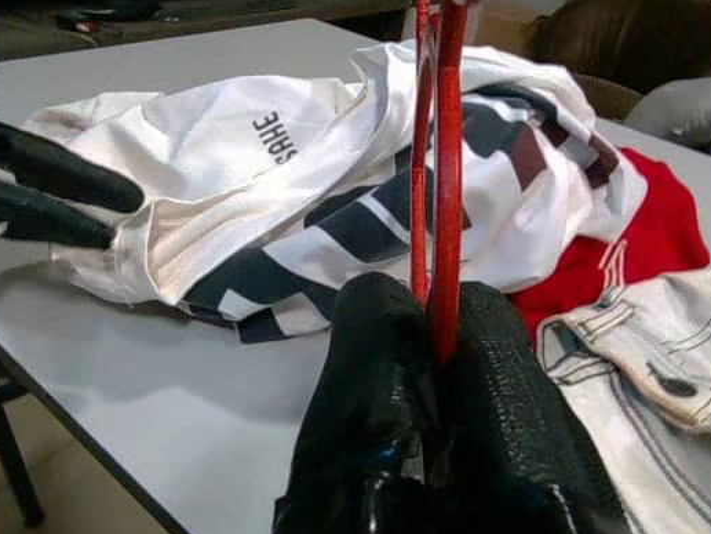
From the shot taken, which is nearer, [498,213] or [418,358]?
[418,358]

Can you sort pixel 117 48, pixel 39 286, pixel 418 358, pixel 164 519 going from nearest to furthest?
1. pixel 418 358
2. pixel 164 519
3. pixel 39 286
4. pixel 117 48

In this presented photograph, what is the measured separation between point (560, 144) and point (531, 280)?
9.6 cm

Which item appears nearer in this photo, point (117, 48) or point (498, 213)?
point (498, 213)

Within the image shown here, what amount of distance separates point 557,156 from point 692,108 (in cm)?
106.9

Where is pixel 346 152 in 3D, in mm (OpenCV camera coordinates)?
(-5, -70, 339)

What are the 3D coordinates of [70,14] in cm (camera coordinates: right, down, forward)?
(-54.2, -48.1, 106.3)

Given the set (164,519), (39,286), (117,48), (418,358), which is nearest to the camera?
(418,358)

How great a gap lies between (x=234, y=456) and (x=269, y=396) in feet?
0.123

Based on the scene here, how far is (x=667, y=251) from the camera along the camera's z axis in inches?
15.94

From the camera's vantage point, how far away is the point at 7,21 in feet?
3.374

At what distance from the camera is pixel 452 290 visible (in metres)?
0.066

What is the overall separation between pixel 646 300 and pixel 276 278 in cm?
22.6

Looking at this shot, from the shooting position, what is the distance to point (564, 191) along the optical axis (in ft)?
0.968

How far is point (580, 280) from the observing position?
0.339 meters

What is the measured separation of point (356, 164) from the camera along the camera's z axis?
1.011ft

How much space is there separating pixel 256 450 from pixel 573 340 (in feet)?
0.607

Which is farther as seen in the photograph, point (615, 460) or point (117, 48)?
point (117, 48)

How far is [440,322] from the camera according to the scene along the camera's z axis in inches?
2.75

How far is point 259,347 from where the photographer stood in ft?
1.052

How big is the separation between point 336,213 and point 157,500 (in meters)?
0.151

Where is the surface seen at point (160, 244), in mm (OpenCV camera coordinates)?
(-102, -11, 296)

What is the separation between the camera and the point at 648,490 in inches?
9.36
